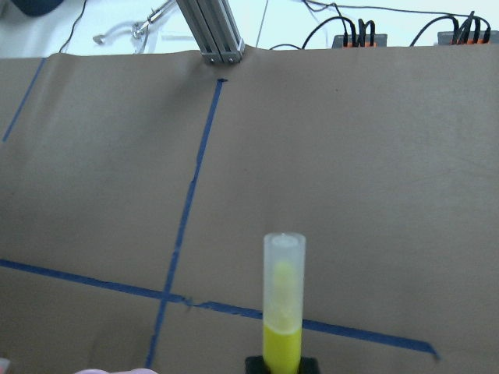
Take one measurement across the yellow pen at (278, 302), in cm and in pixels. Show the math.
Actual size ≈ 1.5 cm
Edge pixels: (263, 302), (302, 303)
Size in the image = √((302 - 263)² + (303 - 302)²) = 39 px
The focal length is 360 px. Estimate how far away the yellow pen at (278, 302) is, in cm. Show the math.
Depth = focal length · actual size / size in the image = 360 · 1.5 / 39 = 13.8 cm
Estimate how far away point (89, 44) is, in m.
0.861
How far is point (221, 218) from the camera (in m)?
0.481
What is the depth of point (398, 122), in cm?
47.3
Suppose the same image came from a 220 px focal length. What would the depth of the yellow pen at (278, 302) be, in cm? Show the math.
Depth = focal length · actual size / size in the image = 220 · 1.5 / 39 = 8.5 cm
